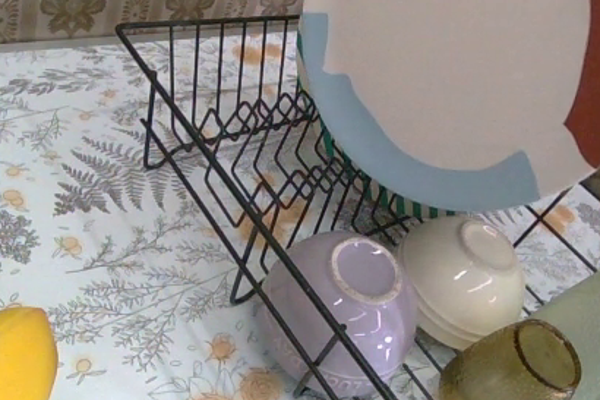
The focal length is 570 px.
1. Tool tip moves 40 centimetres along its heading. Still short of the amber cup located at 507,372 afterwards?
No
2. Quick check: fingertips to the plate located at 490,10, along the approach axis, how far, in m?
0.293 metres
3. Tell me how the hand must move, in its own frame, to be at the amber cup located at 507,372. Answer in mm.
Right: 112 millimetres, down: 228 millimetres and forward: 184 millimetres
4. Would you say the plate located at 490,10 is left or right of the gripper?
Right
